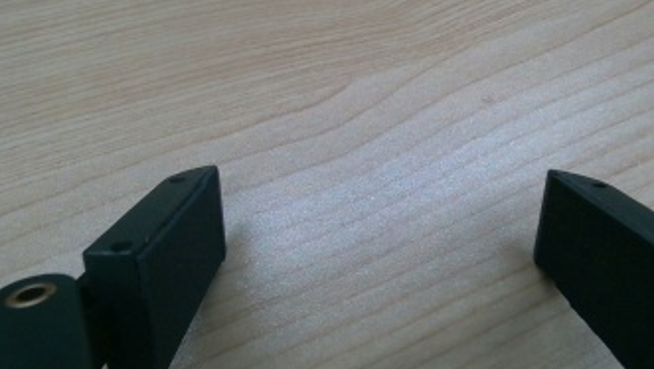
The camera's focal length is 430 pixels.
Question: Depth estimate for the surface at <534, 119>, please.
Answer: That's 6.0 inches.

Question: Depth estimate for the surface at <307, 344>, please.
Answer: That's 4.9 inches.

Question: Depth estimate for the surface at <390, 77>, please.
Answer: That's 6.2 inches.

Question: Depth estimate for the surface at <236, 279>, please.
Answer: That's 5.1 inches.

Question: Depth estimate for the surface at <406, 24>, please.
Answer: That's 6.5 inches.

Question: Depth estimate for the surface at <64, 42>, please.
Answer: That's 6.3 inches.

